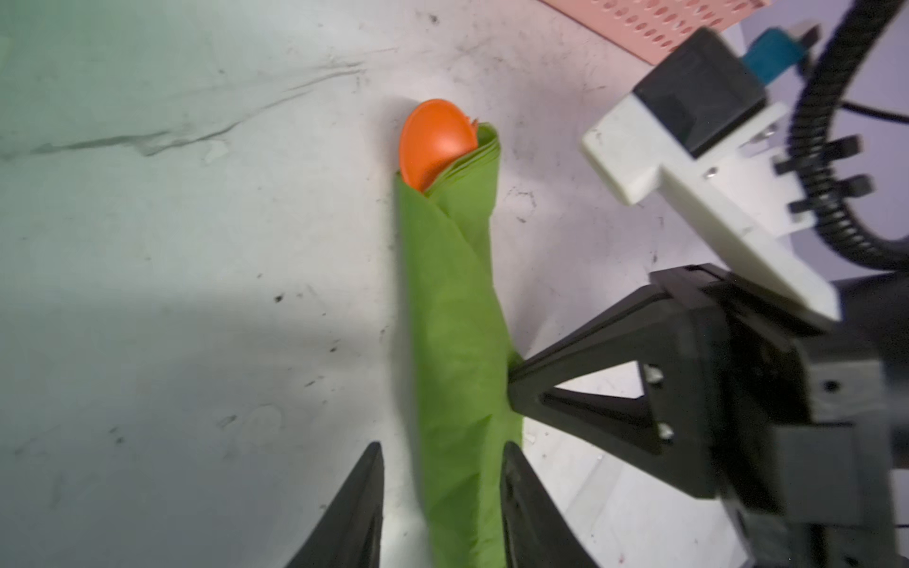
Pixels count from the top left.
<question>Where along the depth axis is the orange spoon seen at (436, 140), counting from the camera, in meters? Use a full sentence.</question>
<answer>Looking through the camera, the orange spoon seen at (436, 140) is about 0.142 m away.</answer>
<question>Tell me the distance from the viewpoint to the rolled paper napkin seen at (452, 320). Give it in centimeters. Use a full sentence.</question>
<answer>In camera coordinates, the rolled paper napkin seen at (452, 320) has a depth of 13.2 cm.</answer>
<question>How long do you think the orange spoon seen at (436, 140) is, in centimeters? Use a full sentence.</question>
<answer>At full length, the orange spoon seen at (436, 140) measures close to 3.9 cm.</answer>
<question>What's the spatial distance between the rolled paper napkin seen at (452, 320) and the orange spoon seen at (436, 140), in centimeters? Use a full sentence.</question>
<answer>The estimated distance from the orange spoon seen at (436, 140) to the rolled paper napkin seen at (452, 320) is 7.4 cm.</answer>
